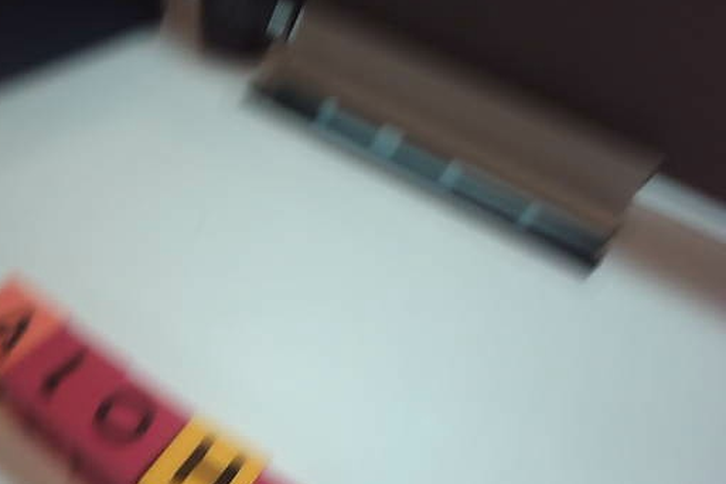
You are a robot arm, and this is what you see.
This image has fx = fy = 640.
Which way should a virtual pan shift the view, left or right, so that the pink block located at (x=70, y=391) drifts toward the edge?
right
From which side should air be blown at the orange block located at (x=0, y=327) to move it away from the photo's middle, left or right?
right
